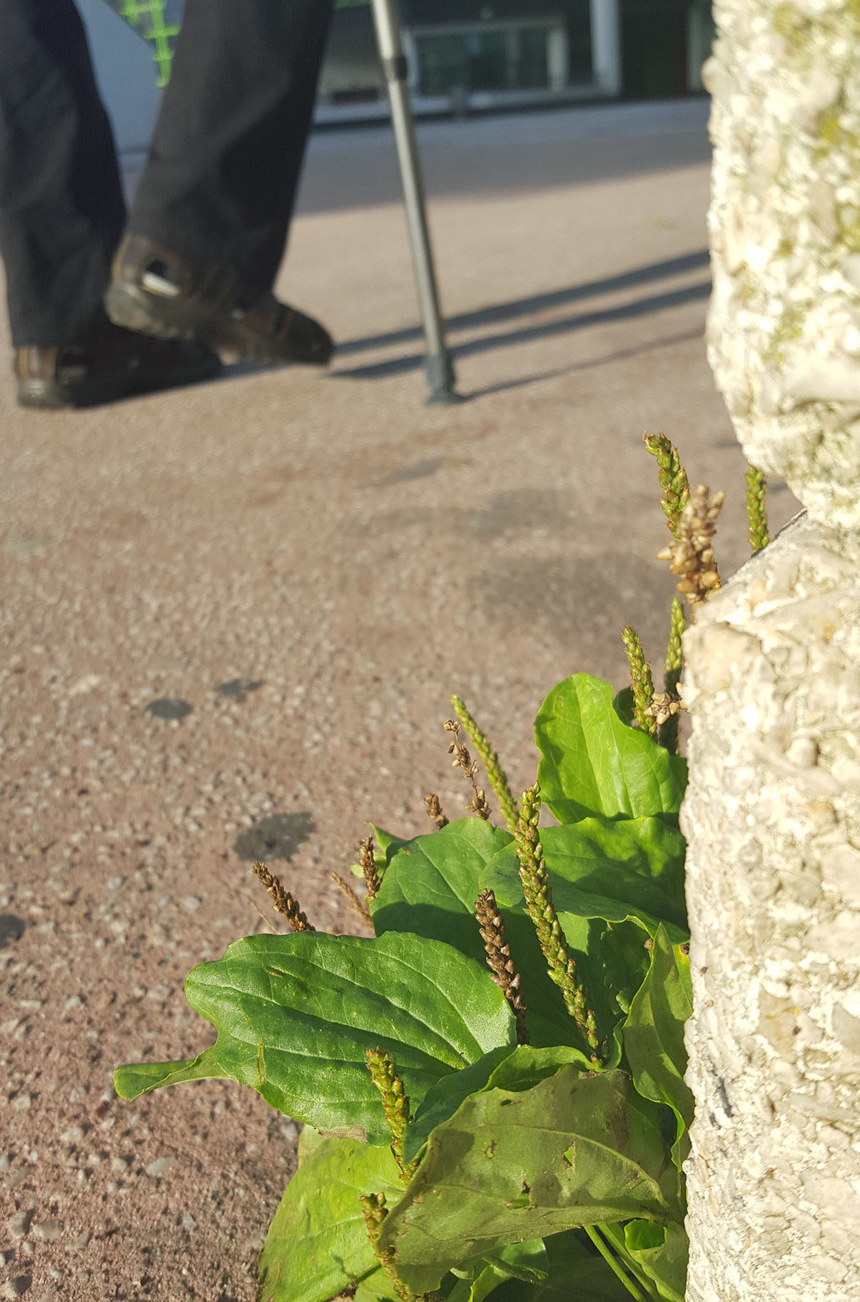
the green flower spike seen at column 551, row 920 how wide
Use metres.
0.008 meters

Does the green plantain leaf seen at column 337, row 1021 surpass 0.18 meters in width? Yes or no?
No

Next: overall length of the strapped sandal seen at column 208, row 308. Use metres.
0.234 meters

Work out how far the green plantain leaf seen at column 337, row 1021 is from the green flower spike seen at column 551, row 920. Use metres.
0.104 meters

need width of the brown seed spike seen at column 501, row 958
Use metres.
0.009 meters

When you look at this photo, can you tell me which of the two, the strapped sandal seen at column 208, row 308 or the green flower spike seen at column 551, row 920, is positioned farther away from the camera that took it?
The strapped sandal

